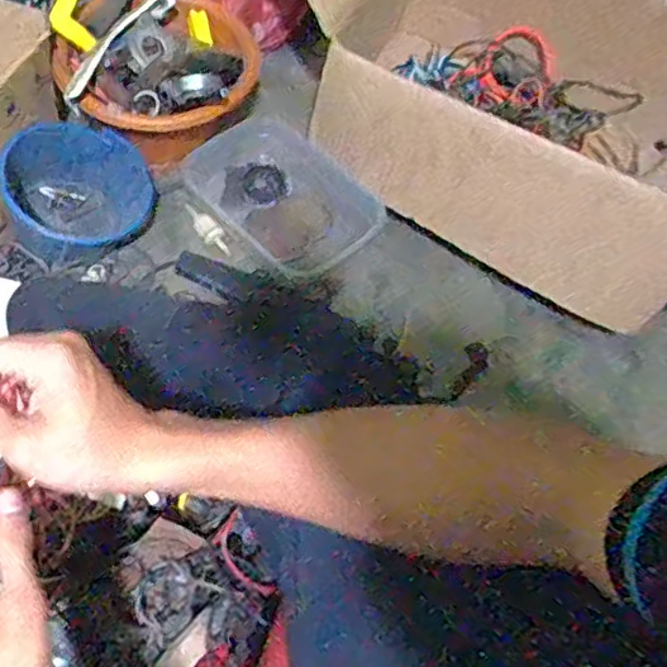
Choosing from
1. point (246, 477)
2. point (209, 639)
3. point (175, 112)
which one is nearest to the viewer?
point (246, 477)

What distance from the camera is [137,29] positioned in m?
0.825

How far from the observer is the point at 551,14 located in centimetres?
103.4

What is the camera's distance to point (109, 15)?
0.823 meters

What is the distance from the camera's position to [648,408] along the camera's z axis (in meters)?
1.025

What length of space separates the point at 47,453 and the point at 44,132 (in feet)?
1.914

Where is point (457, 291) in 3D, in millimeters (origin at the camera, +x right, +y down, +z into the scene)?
(149, -60, 950)

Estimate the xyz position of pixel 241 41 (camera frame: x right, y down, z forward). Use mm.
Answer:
(-124, -392, 893)

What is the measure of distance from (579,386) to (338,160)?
438 millimetres

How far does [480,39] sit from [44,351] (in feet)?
3.076

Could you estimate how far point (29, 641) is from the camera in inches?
13.44

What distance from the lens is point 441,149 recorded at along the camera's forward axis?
868mm

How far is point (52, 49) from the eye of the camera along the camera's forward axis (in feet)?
2.583

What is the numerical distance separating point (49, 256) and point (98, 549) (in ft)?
1.204

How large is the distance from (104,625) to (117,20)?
2.264 feet

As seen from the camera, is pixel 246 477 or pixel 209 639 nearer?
pixel 246 477

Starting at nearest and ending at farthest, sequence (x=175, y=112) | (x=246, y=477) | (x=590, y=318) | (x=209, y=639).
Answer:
(x=246, y=477) → (x=209, y=639) → (x=175, y=112) → (x=590, y=318)

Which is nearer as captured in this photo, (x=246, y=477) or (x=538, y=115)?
(x=246, y=477)

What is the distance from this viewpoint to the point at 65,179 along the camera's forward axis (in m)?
0.850

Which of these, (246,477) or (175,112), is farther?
(175,112)

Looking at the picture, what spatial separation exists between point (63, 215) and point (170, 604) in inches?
19.57

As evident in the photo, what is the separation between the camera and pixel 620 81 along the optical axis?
3.867 feet

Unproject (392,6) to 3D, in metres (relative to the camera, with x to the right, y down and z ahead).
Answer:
(0.092, -0.531, 1.120)
